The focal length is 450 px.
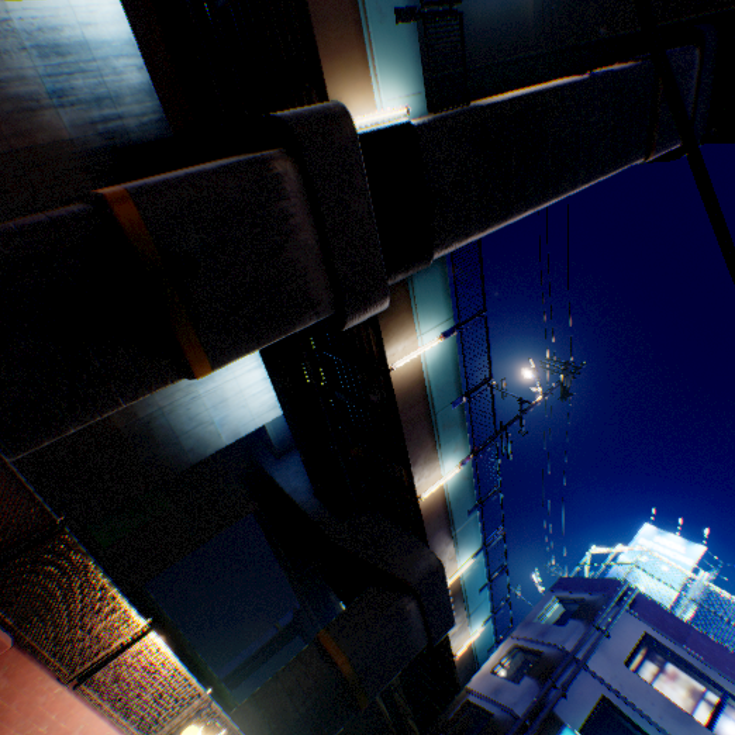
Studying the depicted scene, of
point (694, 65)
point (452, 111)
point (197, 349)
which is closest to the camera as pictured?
point (197, 349)

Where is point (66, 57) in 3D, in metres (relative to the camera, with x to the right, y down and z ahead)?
(-8.35, -8.67, 13.43)

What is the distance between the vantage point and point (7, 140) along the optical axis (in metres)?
13.3

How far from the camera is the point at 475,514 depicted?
17.0m

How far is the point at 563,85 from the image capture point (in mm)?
12022

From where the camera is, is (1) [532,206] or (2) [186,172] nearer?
(2) [186,172]

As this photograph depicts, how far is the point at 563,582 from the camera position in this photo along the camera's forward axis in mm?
20762

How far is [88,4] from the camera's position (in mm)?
13367

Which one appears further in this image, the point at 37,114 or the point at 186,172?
the point at 37,114

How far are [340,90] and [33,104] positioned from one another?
9.84 metres

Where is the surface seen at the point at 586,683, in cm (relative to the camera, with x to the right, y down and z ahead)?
(784, 1130, 1533)

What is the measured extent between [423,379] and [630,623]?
43.7ft

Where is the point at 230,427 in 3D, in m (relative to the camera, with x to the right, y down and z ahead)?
(-5.81, 2.62, 19.81)

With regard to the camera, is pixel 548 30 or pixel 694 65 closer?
pixel 694 65

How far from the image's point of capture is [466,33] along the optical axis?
21917mm

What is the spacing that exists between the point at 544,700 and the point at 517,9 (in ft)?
90.8

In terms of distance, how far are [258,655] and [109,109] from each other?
195 feet

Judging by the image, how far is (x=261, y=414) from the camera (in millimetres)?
20514

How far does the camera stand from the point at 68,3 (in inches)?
517

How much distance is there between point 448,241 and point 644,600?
16.6 meters

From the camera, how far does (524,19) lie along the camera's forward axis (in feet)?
63.8

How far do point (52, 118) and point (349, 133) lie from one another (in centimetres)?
1034

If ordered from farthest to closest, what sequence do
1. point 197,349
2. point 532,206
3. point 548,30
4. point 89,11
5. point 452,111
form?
point 548,30 > point 89,11 > point 532,206 > point 452,111 > point 197,349
